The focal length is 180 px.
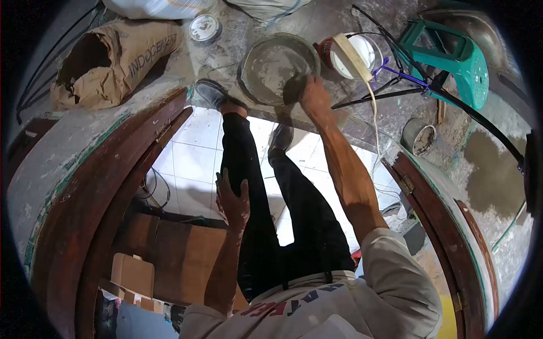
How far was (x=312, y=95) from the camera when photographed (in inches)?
16.68

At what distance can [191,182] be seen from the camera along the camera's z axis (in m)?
1.22

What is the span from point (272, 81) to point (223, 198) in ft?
1.62

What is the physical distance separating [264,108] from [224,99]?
20.2cm

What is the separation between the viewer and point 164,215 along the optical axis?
1.39 meters

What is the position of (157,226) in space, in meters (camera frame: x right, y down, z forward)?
(-0.966, 0.444, 1.184)

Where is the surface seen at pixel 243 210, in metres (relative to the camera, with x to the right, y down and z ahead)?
(-0.084, 0.107, 0.493)

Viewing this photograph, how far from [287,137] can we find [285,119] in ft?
0.55

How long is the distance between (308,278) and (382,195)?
4.793 feet

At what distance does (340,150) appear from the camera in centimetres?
36.8

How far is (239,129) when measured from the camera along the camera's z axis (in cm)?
68.4

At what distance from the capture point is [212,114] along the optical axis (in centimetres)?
90.1

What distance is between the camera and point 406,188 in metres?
0.79

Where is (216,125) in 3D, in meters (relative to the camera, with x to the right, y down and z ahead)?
(-0.325, -0.276, 0.945)

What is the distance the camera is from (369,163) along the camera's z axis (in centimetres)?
122.7

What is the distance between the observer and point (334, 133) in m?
0.38

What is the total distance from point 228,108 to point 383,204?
1783 millimetres

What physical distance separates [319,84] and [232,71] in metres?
0.43
